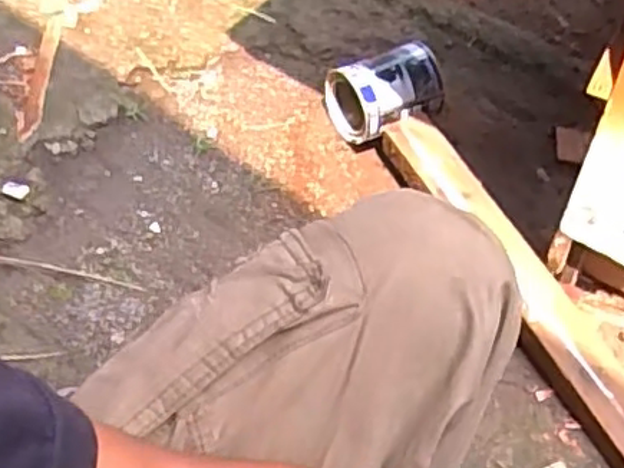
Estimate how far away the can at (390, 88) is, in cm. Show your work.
Endpoints: (328, 116), (441, 74)
Real span: about 16.6 cm
Span in the image = sqrt((441 - 328)^2 + (116 - 74)^2) = 121 px
Focal length: about 820 px
Depth = focal length * real span / span in the image = 820 * 16.6 / 121 = 112.5 cm
